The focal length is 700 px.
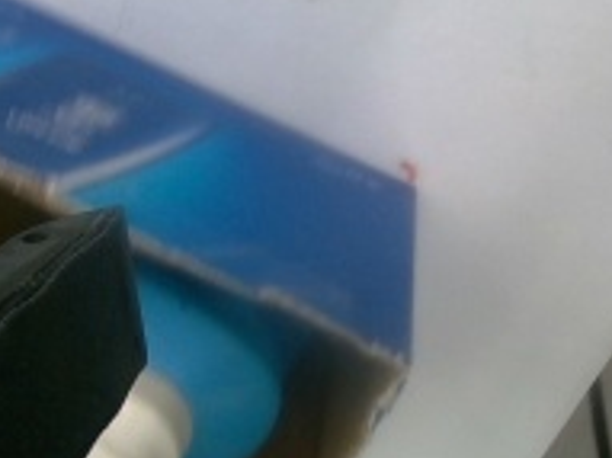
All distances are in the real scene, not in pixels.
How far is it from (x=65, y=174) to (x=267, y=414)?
88 millimetres

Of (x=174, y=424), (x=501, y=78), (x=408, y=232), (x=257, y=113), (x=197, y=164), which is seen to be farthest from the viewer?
(x=257, y=113)

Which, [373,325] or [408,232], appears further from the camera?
[408,232]

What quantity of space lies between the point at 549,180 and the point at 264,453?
183mm

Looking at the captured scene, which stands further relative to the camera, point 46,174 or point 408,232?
point 408,232

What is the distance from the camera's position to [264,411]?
0.21m

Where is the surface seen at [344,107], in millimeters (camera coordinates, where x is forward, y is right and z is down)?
(333, 19, -58)

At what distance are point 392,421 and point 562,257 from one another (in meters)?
0.13

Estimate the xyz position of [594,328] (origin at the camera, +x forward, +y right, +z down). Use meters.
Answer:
(0.355, 0.154, 0.053)

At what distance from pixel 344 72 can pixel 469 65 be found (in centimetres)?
5.9

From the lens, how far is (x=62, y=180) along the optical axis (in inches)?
7.75

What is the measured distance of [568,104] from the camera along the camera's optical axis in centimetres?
31.6

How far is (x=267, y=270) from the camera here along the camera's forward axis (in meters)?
0.20

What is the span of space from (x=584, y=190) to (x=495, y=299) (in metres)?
0.07

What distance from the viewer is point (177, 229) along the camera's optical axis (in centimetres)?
20.1

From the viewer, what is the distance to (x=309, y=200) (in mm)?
265

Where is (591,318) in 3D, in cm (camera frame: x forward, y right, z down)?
(35.3, 15.1, 4.8)

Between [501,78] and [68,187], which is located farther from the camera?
[501,78]

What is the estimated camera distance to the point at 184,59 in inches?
13.24

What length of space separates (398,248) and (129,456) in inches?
4.92

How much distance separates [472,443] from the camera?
0.39 meters

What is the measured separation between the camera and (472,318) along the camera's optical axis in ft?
1.19

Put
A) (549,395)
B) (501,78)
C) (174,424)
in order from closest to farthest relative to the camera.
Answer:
(174,424), (501,78), (549,395)
